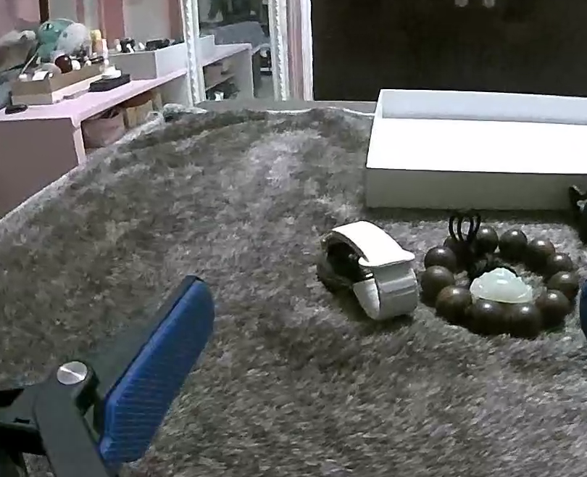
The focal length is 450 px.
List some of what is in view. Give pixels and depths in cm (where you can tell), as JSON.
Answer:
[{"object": "brown bead bracelet", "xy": [500, 290]}, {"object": "shallow white tray", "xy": [539, 186], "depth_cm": 29.6}, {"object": "white watch", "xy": [372, 268], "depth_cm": 21.2}, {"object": "pink shelf", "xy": [68, 121], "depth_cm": 110.3}]

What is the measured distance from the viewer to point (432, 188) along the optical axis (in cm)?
31.8

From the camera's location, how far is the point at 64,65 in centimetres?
135.2

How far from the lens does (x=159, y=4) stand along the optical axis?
1.643 meters

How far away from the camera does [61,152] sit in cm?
115.6

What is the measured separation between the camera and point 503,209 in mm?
315

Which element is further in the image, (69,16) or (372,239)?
(69,16)

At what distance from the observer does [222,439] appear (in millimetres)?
177

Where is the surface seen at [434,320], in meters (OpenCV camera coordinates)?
(0.071, 0.044, 0.222)

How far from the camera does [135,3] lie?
5.475 feet

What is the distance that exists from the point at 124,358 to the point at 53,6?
2.329 m

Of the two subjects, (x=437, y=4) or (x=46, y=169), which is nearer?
(x=46, y=169)

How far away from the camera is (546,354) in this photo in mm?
188

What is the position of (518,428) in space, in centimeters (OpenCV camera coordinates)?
(8.8, 8.4, 16.0)

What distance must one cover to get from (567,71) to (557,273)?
1.924 metres

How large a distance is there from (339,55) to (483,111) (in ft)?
5.046

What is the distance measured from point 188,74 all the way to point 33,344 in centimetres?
167.1

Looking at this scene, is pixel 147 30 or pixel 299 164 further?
pixel 147 30
